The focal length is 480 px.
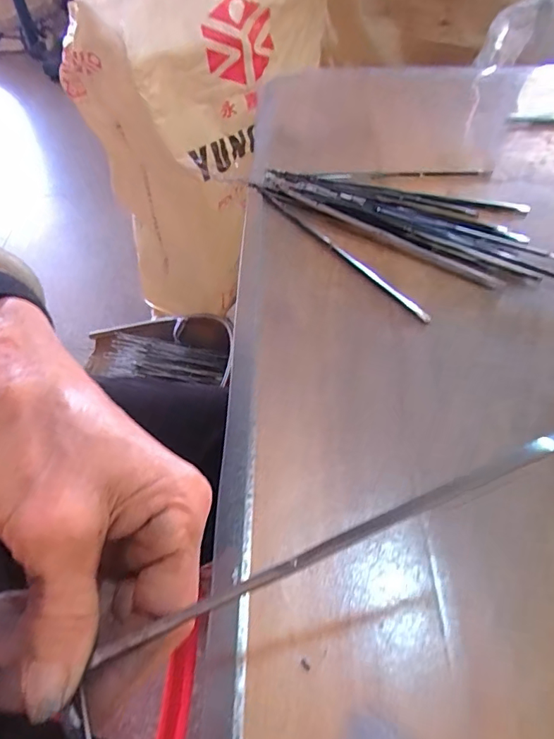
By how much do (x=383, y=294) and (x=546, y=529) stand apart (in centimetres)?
16.5

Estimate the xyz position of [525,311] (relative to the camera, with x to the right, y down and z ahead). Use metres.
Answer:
(0.161, -0.038, 0.313)

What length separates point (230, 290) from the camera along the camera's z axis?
96.2cm

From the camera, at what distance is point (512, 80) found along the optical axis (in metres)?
0.51

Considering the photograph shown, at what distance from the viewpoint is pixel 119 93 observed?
674mm

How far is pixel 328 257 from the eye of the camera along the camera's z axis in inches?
13.59

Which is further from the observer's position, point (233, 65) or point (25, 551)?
point (233, 65)

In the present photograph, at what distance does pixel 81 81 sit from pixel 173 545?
0.75m

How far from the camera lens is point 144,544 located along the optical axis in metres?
0.17

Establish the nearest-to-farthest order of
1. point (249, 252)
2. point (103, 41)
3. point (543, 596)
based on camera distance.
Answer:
point (543, 596), point (249, 252), point (103, 41)

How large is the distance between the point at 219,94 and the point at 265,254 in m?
0.46

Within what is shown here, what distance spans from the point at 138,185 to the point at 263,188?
0.55 metres

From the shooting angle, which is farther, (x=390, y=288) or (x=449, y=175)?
(x=449, y=175)

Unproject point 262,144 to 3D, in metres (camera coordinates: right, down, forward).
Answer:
(-0.014, -0.216, 0.464)

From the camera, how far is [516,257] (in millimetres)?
338

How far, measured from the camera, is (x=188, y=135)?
27.99 inches

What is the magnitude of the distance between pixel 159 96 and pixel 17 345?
0.62 metres

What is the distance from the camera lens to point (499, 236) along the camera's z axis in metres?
0.35

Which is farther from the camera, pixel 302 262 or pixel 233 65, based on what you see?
pixel 233 65

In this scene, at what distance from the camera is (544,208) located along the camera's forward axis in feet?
1.24

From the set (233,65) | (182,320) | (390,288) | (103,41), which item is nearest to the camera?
(390,288)

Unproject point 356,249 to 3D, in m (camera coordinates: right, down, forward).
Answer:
(0.059, -0.089, 0.358)

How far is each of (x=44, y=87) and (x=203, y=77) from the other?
1.67m
